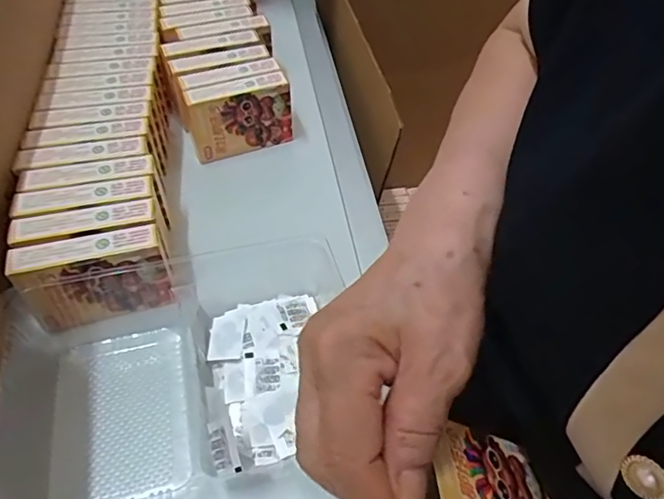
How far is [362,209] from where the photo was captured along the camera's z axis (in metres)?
0.980

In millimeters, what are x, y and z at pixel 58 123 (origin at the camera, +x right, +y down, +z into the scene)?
(-213, -99, 432)

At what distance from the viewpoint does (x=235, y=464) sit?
30.4 cm

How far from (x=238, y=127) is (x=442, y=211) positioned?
29.0cm

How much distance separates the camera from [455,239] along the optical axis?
0.768 feet

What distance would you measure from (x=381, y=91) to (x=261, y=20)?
41.1 cm

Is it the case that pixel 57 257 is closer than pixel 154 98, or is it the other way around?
pixel 57 257

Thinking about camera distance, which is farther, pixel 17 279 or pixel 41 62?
pixel 41 62

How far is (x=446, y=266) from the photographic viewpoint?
0.224 m

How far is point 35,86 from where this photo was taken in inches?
17.54

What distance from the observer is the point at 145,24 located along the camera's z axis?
0.532 m

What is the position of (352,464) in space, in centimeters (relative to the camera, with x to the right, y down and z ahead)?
(0.8, 8.0, 20.6)

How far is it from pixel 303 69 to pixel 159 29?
0.280 m

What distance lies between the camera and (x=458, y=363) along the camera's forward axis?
0.692 ft

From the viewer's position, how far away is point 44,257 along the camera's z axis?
13.64 inches

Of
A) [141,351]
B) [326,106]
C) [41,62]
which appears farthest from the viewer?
[326,106]

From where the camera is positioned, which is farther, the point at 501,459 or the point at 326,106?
the point at 326,106

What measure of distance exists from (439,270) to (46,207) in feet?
0.930

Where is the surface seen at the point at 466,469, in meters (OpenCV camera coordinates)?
(0.060, 0.098, 0.243)

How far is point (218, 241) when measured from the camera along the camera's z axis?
2.105ft

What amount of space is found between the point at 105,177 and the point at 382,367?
0.279m

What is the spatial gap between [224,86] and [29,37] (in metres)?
0.162

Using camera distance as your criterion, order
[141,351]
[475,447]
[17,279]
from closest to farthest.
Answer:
[475,447]
[17,279]
[141,351]
